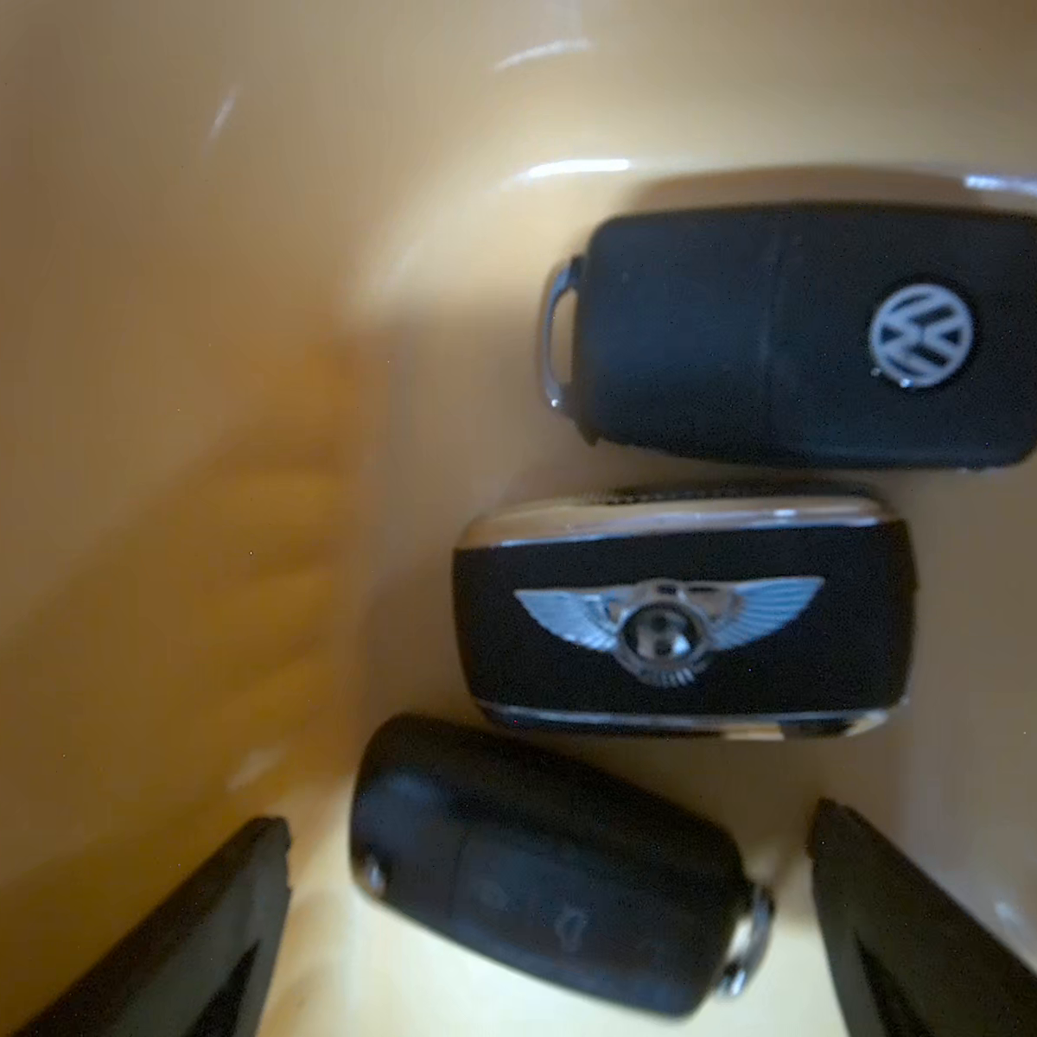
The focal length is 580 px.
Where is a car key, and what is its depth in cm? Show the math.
Position in the image: (545, 883)
Edges: (355, 787), (765, 954)
Span in pixels = √((765 - 355)² + (954 - 787)²) = 443 px
Real span ≈ 7.5 cm
Depth = focal length · real span / span in pixels = 580 · 7.5 / 443 = 9.8 cm
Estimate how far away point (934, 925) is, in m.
0.07
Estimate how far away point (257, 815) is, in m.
0.10
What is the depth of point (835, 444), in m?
0.08
